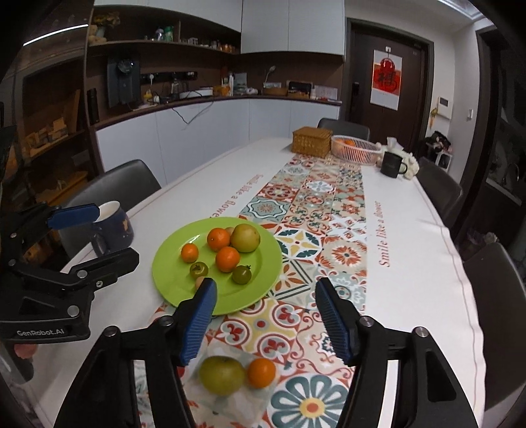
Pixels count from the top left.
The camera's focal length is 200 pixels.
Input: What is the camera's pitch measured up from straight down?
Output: 56 deg.
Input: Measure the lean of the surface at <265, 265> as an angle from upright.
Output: 70 deg.
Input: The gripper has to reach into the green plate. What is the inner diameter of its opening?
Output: 8 in.
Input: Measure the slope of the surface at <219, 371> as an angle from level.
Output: 7 deg.
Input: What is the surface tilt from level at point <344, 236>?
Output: 0 deg.
